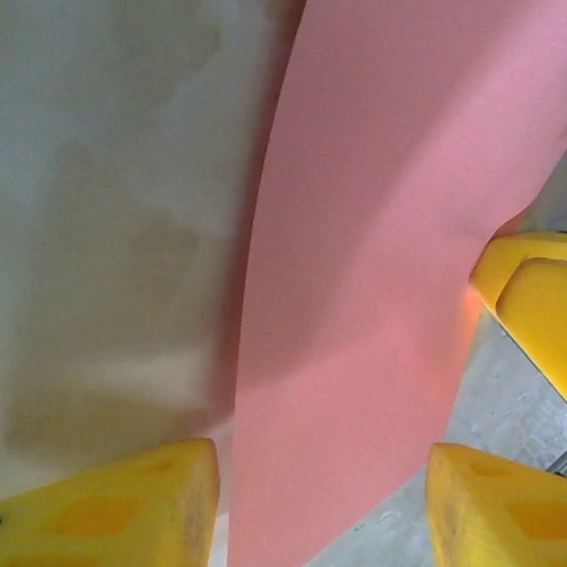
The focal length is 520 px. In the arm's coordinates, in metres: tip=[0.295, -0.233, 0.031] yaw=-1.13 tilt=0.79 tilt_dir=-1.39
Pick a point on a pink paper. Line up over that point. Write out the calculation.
Pink paper: pixel (442, 82)
Spot straight below the gripper: (263, 412)
Gap right in the image ≈ 0.045 m
Gap up in the image ≈ 0.056 m
Image right, in the arm's axes = (cos(yaw), sin(yaw)) = (cos(-1.13), sin(-1.13)) = (0.427, -0.904)
Image up, in the arm's axes = (-sin(yaw), cos(yaw)) = (0.904, 0.427)
Move = gap right · image right + gap up · image up = 0.045 · (0.427, -0.904) + 0.056 · (0.904, 0.427) = (0.070, -0.017) m
Target = tip + move = (0.295, -0.233) + (0.070, -0.017) = (0.365, -0.250) m
Length of the move = √(0.070² + (-0.017)²) = 0.072 m
Lined up before moving (within 0.02 m)? 0.072 ≥ 0.02, so no
